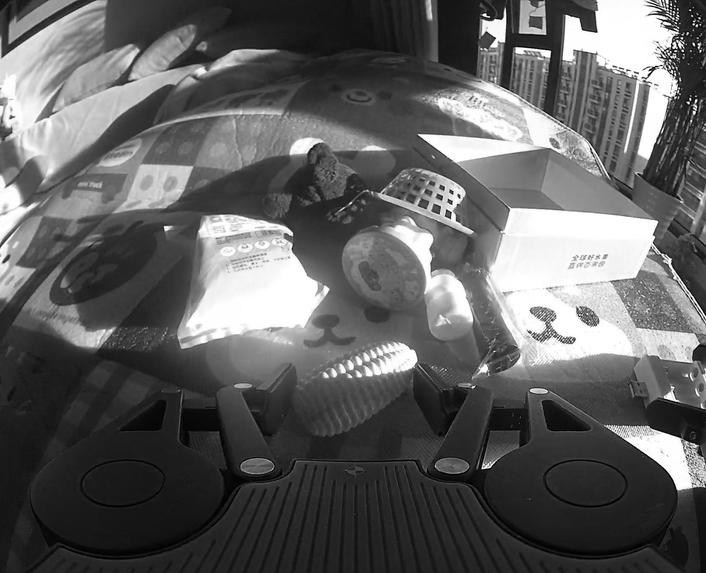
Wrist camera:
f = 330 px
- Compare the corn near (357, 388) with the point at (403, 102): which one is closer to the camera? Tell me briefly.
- I'd say the corn near (357, 388).
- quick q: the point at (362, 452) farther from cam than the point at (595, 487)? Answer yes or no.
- Yes
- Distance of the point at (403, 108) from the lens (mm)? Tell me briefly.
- Estimated at 425mm.
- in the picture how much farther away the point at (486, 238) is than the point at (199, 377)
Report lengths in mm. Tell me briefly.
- 48mm farther.
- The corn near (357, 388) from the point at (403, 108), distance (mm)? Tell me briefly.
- Estimated: 429mm.
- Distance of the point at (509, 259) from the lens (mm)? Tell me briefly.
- I'd say 208mm.
